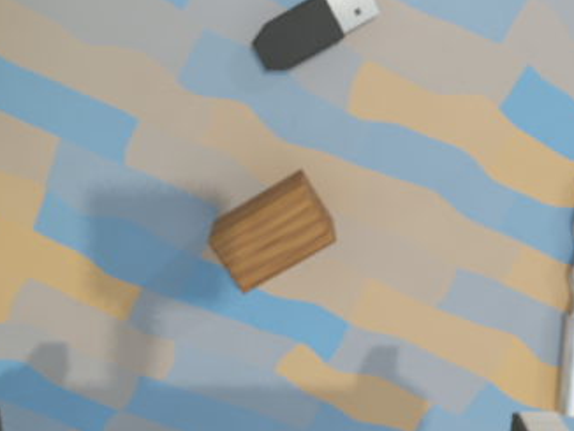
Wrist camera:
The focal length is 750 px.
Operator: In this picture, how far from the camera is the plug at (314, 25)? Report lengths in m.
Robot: 0.220
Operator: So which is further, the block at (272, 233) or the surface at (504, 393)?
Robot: surface at (504, 393)
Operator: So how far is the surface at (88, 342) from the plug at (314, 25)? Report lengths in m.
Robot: 0.130
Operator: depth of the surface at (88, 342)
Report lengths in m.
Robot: 0.259
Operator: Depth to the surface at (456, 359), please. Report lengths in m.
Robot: 0.260
